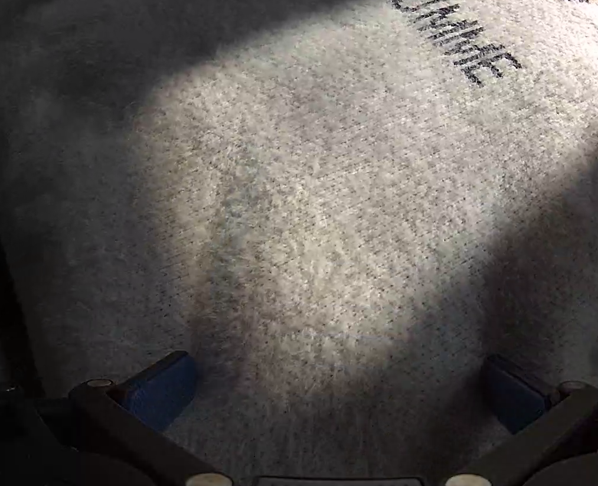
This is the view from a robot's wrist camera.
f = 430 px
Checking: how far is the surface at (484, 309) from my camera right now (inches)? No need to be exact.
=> 6 in
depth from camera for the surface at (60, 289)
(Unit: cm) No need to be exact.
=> 16 cm
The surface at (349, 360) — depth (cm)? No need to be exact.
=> 14 cm
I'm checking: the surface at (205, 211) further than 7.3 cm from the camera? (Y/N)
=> Y
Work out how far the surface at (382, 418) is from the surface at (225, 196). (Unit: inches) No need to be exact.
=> 4 in
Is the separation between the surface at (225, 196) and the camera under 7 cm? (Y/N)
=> N
